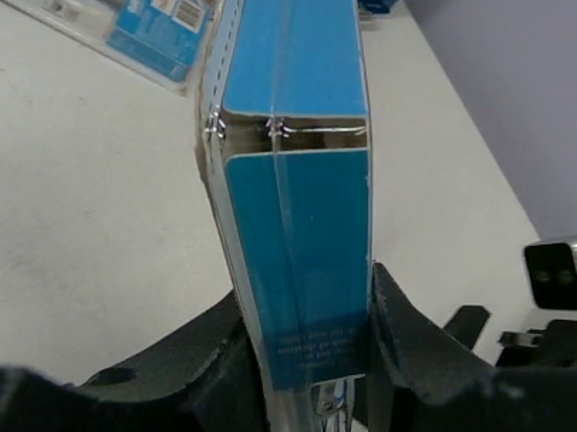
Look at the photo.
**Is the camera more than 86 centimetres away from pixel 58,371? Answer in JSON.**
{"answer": false}

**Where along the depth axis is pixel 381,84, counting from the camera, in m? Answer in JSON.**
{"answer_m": 0.681}

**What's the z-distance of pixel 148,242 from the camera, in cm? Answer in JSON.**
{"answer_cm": 42.3}

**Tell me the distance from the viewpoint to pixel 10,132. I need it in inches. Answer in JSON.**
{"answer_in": 15.7}

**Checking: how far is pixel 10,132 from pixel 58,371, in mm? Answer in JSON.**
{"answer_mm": 166}

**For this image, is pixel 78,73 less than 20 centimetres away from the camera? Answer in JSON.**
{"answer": false}

